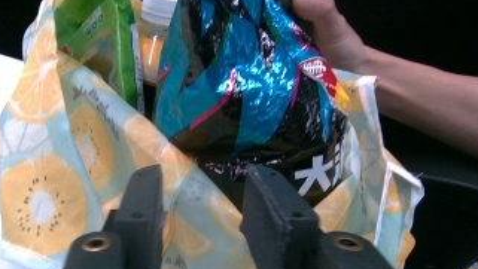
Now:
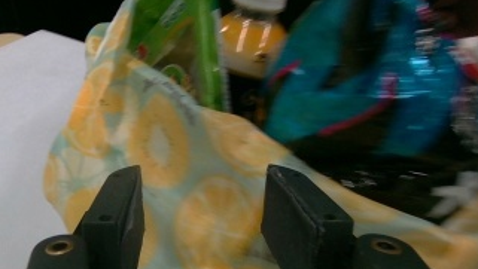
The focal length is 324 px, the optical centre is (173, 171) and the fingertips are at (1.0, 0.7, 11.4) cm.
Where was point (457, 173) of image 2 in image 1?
[312, 157]
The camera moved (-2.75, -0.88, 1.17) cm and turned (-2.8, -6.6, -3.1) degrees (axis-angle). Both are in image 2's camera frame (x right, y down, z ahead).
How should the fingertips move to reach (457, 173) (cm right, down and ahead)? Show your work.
Match in image 1: (312, 157)
Lens distortion: small
Corrected for the turn = (312, 157) rotated by (2.8, 6.6, 3.1) degrees = (360, 149)
Shift in x = 360 - 457 = -97 px
Pixels from centre = 360 - 173 = 187 px
Depth = (focal length * move right - pixels from centre * move ahead) / shift = (324 * (-2.75) - 187 * 1.17) / (-97) = (-891 - 218.79) / (-97) = -1109.79 / (-97) = 11.4 cm
Right of the camera = (x - centre x) * depth / focal length = (457 - 173) * 11.4 / 324 = 10.0 cm
Down from the camera = (y - centre y) * depth / focal length = (173 - 171) * 11.4 / 324 = 0.1 cm
From the fingertips = (right, down, depth) - fingertips = (10.0, 0.1, 11.4) - (1.0, 0.7, 11.4) = (9.0, -0.6, 0.0) cm
Is that point where the fingertips would close? no
